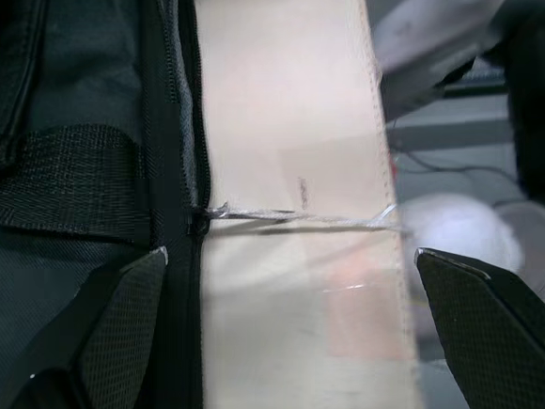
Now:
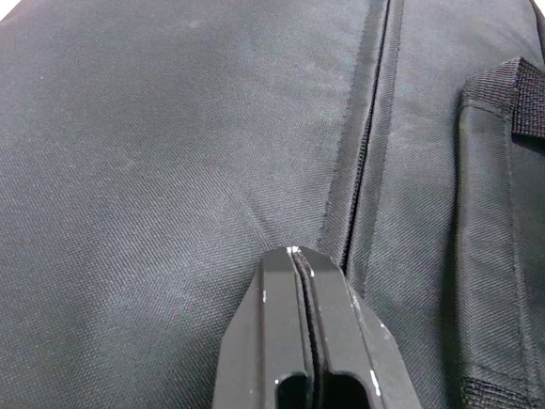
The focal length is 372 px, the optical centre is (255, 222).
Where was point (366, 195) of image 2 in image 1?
out of view
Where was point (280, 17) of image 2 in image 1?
out of view
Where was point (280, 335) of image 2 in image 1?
out of view
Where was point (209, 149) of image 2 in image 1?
out of view
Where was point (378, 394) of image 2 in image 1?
out of view
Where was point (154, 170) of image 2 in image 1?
out of view
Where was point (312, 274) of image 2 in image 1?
out of view
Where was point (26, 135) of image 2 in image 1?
out of view
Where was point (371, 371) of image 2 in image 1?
out of view
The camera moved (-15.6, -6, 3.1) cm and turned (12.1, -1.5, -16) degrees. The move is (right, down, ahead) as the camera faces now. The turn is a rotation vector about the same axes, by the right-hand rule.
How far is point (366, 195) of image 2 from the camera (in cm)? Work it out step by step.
Match in image 1: out of view, so can't triangulate
Depth by eye ≈ 11.2 cm
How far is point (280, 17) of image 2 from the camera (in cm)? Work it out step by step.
Match in image 1: out of view, so can't triangulate
Depth by eye ≈ 15.8 cm
